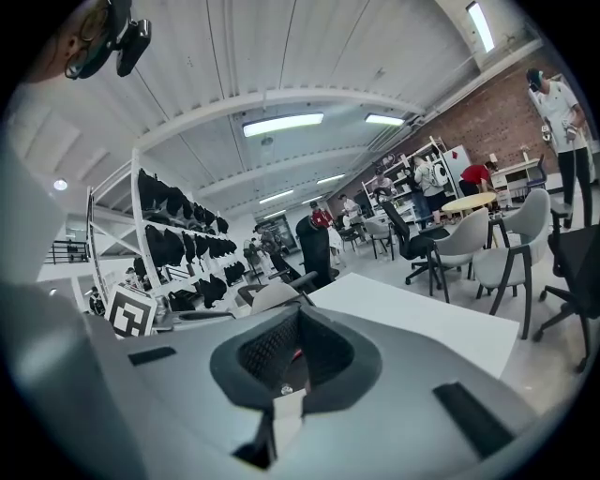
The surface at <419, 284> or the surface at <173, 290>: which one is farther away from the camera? The surface at <419, 284>
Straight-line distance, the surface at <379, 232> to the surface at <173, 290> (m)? Roughly 2.70 m
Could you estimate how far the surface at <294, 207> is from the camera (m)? Roughly 4.82 m
